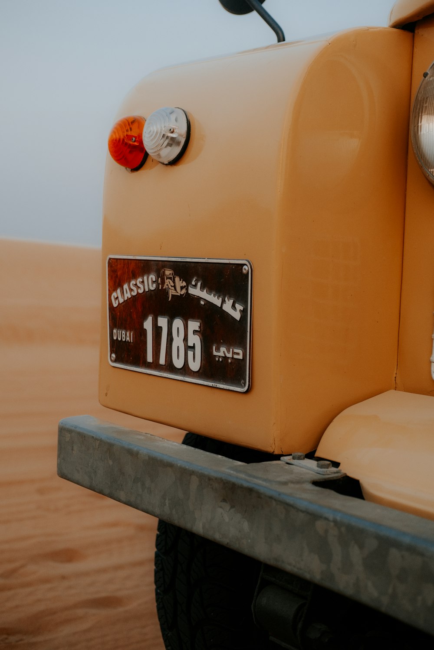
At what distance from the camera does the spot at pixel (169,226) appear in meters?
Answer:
Approx. 1.32 m
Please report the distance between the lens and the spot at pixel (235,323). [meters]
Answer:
Approx. 1.23 m
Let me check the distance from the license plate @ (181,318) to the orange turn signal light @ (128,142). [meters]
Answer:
Approx. 0.25 m
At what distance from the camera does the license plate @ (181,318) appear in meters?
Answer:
Approx. 1.30 m
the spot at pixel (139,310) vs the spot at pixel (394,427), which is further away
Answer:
The spot at pixel (139,310)
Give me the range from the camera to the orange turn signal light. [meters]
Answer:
Approx. 1.35 m
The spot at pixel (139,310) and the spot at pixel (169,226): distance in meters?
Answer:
Approx. 0.12 m
